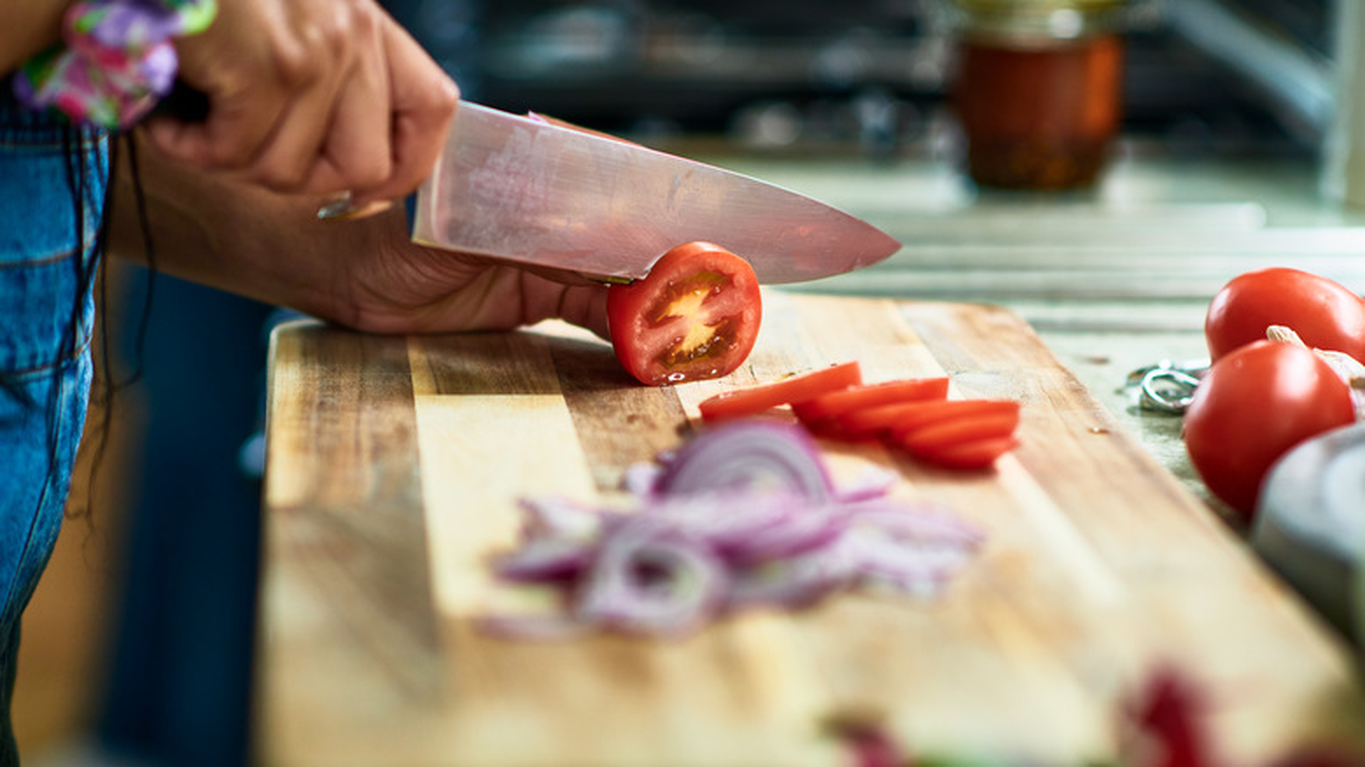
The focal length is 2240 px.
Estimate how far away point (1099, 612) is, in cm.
74.5
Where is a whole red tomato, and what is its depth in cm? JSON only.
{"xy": [1259, 415], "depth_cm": 84.0}
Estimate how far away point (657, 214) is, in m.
0.98
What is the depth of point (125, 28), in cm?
77.7
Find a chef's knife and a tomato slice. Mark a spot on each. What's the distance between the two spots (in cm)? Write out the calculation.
Chef's knife: at (620, 207), depth ~ 96.7 cm
Tomato slice: at (872, 396), depth ~ 88.8 cm
Offset across the image ~ 13.0 cm
Depth offset = 96.7 - 88.8 = 7.9 cm
Total distance = sqrt(offset across the image**2 + depth offset**2) = sqrt(13.0**2 + 7.9**2) = 15.2 cm
